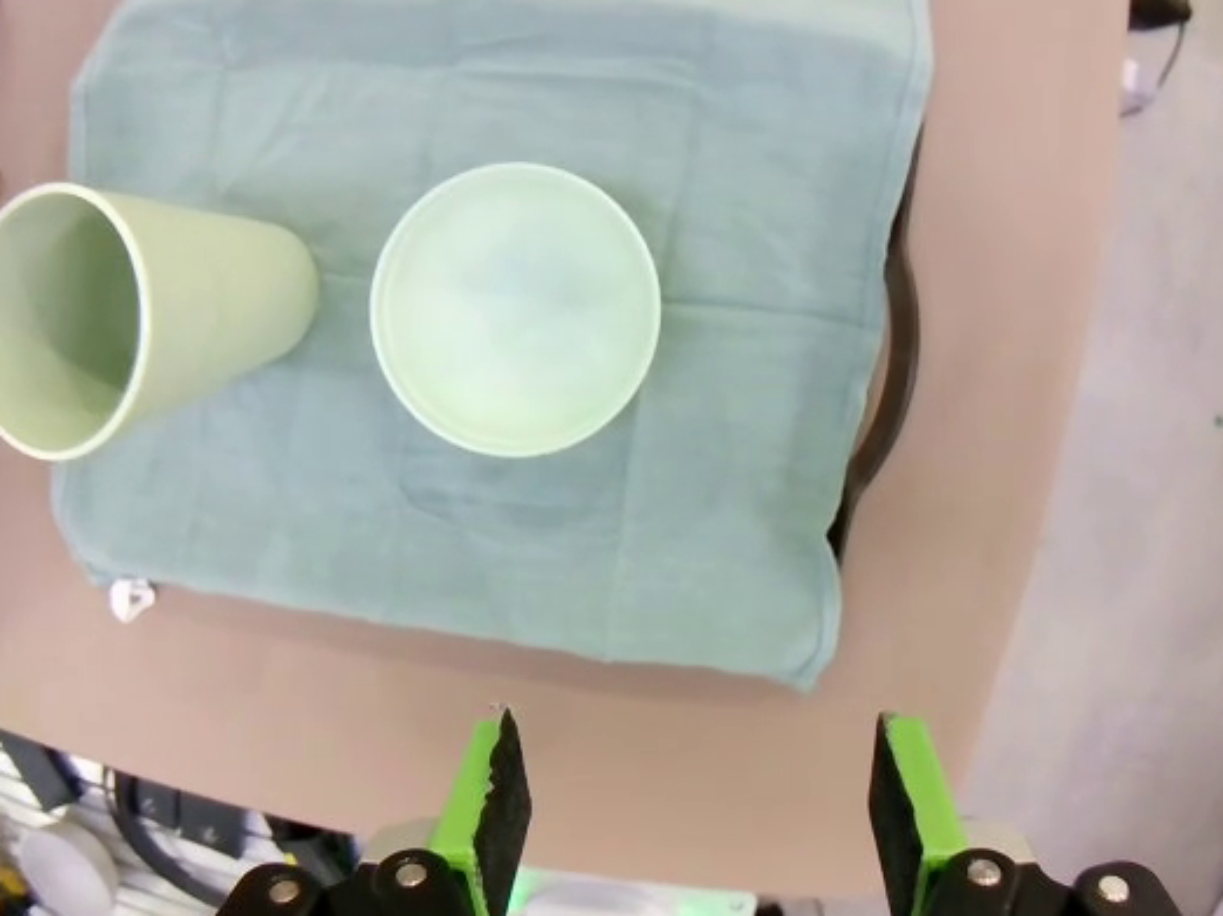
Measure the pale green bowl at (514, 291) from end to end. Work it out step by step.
Actual size ≈ 11.5 cm
Edges: (515, 165), (515, 455)
Size in the image = 455 − 165 = 290 px
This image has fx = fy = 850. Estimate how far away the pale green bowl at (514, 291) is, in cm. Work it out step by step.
Distance = focal length × actual size ÷ size in the image = 850 × 11.5 ÷ 290 = 33.7 cm
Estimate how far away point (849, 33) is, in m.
0.32
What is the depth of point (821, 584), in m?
0.38
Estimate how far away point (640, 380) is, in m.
0.37
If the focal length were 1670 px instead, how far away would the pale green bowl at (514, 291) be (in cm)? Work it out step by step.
Distance = focal length × actual size ÷ size in the image = 1670 × 11.5 ÷ 290 = 66.2 cm
